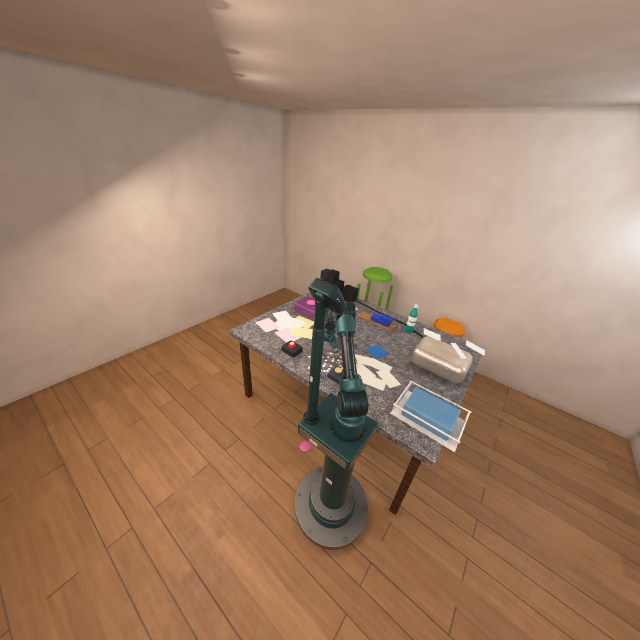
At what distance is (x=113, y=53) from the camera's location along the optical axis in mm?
1554

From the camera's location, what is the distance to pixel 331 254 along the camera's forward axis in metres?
3.67

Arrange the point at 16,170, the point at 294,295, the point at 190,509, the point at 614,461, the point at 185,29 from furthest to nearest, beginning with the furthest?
the point at 294,295, the point at 614,461, the point at 16,170, the point at 190,509, the point at 185,29

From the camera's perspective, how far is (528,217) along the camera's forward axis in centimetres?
226.0

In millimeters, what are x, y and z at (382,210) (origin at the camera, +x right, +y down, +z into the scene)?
(696, -1220, 3004)

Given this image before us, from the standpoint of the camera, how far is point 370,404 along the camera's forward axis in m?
1.60

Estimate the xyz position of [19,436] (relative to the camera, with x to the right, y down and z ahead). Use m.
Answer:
(-2.277, 0.883, 2.043)

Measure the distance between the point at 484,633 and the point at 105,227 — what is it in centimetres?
372.3

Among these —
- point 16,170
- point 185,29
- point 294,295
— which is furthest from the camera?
point 294,295

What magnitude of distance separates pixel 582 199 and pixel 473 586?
2.69m

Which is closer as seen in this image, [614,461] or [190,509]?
[190,509]

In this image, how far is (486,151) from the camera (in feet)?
7.43

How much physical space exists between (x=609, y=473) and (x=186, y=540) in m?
3.12

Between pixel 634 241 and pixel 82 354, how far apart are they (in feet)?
15.30

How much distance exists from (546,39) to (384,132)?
1.96m

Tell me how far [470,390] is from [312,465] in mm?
1832

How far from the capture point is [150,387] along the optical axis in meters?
2.53

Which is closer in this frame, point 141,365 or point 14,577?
point 14,577

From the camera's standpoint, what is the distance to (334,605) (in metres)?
1.40

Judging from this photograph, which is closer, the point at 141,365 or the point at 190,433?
the point at 190,433

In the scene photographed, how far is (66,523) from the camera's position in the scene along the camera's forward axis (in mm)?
1613

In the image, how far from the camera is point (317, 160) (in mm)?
3262

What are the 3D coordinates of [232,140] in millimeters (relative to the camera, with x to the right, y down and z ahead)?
(-948, -1944, 2919)
